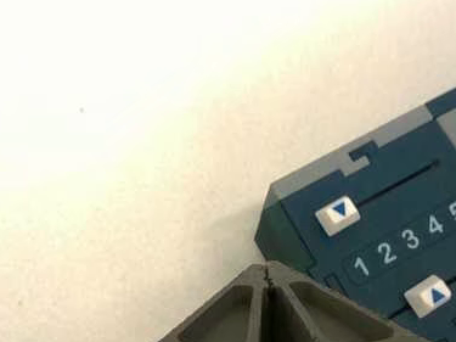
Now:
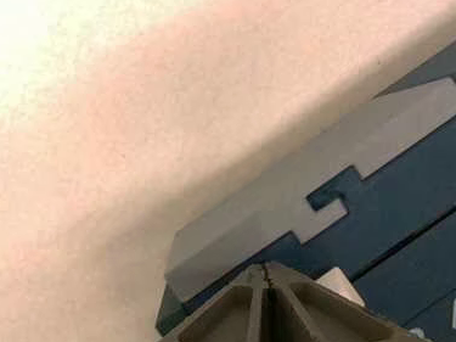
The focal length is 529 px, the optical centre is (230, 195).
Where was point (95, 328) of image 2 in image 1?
[197, 279]
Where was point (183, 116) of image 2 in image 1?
[269, 152]
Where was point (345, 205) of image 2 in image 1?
[369, 159]
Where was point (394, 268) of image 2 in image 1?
[395, 194]
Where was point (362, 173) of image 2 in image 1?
[378, 145]
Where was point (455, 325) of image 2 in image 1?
[431, 230]
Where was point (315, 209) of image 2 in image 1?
[353, 160]
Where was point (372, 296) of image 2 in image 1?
[383, 208]
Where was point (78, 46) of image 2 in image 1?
[211, 107]
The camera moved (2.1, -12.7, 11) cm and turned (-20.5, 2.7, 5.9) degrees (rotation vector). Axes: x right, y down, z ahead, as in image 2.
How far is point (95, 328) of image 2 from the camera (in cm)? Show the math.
Same point in image 1: (197, 279)
Lens distortion: small
Without the rotation = (197, 279) rotated by (20.5, -2.7, -5.9) degrees = (170, 92)
Parallax in y = 92 - 328 = -236 px
Pixels from centre = 92 - 195 = -103 px
Depth = (focal length × move down - pixels from centre × move ahead) / parallax = (529 × (-12.7) - (-103) × 11) / (-236) = (-6718.3 - (-1133)) / (-236) = -5585.3 / (-236) = 23.7 cm
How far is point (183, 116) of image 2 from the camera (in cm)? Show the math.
Same point in image 1: (269, 152)
Lens distortion: small
Without the rotation = (269, 152) rotated by (20.5, -2.7, -5.9) degrees = (231, -56)
Parallax in y = -56 - 116 = -172 px
Pixels from centre = -56 - 195 = -251 px
Depth = (focal length × move down - pixels from centre × move ahead) / parallax = (529 × (-12.7) - (-251) × 11) / (-172) = (-6718.3 - (-2761)) / (-172) = -3957.3 / (-172) = 23.0 cm
